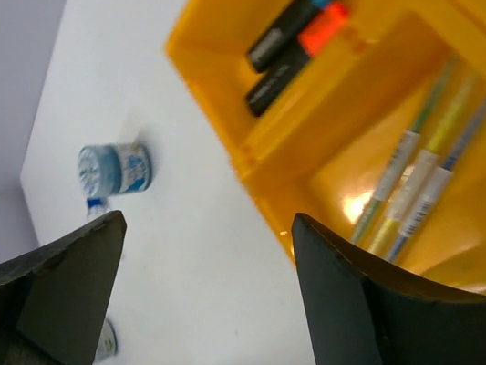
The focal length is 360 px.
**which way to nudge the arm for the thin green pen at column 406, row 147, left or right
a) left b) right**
b) right

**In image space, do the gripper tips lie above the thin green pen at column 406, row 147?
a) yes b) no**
b) no

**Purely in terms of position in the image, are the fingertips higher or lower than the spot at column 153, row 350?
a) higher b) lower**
a) higher

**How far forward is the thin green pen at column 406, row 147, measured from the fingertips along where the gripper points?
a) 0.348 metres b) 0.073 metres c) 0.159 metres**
b) 0.073 metres

